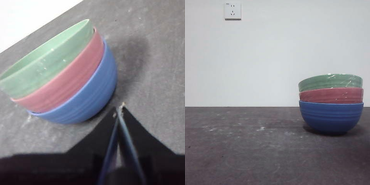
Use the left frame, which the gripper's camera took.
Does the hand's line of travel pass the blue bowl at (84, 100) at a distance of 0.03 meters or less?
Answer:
No
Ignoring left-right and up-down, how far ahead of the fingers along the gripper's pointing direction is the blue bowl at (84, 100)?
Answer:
11.6 centimeters
